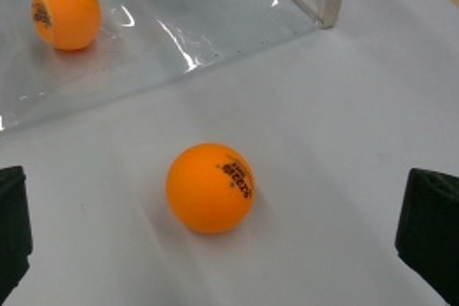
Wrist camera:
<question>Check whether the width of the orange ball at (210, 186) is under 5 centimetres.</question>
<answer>Yes</answer>
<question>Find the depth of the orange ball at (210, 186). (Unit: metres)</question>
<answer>The z-distance from the camera to the orange ball at (210, 186) is 0.152 metres.</answer>
